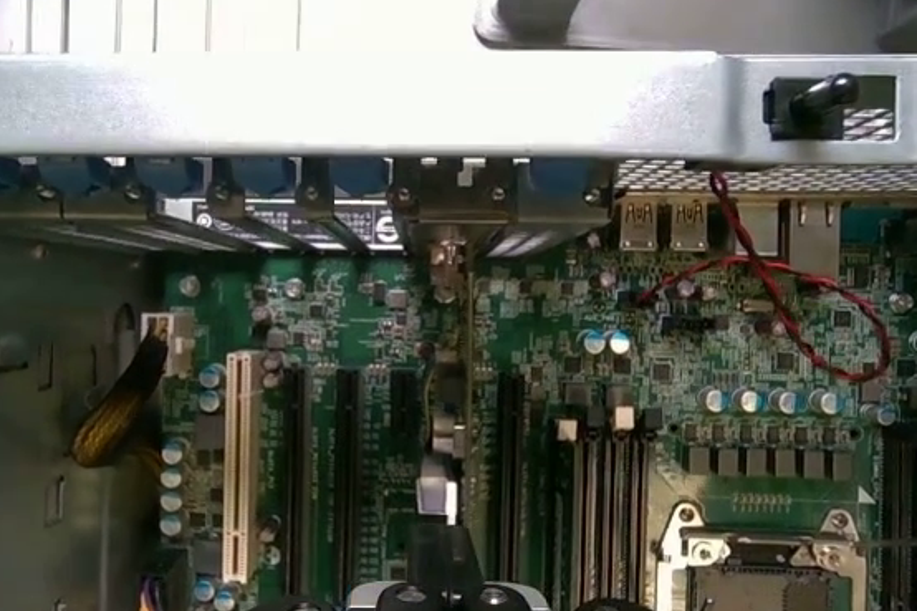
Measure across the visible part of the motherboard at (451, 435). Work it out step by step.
Actual size: about 27.7 cm
Opposite edges: (165, 427), (896, 449)
Apparent size = sqrt((896 - 165)^2 + (449 - 427)^2) = 731 px
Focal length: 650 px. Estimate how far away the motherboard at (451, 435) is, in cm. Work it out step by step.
Distance from the camera = focal length * actual size / apparent size = 650 * 27.7 / 731 = 24.6 cm
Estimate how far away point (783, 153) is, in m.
0.100
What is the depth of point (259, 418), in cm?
25.1
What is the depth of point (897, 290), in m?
0.242
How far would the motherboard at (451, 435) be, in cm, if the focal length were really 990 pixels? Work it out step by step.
Distance from the camera = focal length * actual size / apparent size = 990 * 27.7 / 731 = 37.5 cm
